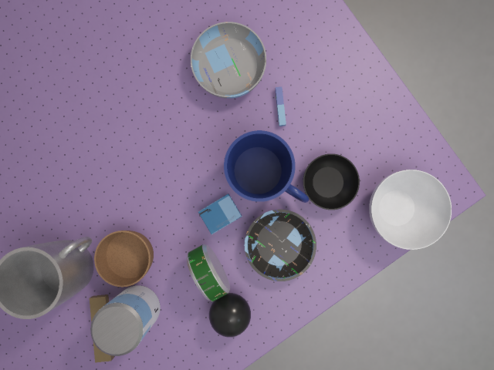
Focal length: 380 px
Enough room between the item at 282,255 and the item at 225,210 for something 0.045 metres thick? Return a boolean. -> False
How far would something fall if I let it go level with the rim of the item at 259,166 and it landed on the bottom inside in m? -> ~0.106 metres.
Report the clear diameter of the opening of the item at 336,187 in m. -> ~0.087 metres.
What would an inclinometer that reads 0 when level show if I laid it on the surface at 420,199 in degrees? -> ~45 deg.
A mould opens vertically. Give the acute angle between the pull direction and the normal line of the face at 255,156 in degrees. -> ~0 deg.
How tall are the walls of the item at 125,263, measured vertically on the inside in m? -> ~0.035 metres.
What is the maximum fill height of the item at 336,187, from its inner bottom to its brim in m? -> ~0.026 metres.
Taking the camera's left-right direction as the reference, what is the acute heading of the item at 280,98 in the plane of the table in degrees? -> ~84 deg.
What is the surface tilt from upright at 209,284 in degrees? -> ~76 deg.
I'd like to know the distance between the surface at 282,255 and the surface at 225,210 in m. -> ~0.123 metres.
